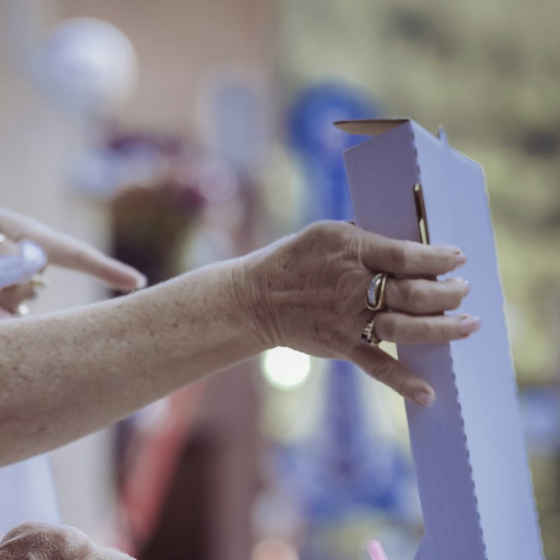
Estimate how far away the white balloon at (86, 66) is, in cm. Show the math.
Edges: (33, 66), (138, 66)
Actual size: about 23.0 cm
Apparent size = 138 - 33 = 105 px
Focal length: about 7060 px
Distance = focal length * actual size / apparent size = 7060 * 23.0 / 105 = 1546.5 cm
